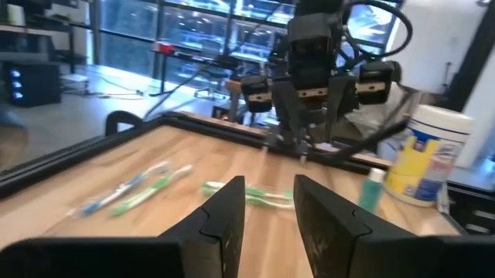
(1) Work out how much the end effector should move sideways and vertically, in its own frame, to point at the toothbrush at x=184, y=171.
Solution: Left: 14.1 centimetres, then down: 17.1 centimetres.
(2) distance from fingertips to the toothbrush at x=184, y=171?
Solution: Roughly 41.7 centimetres.
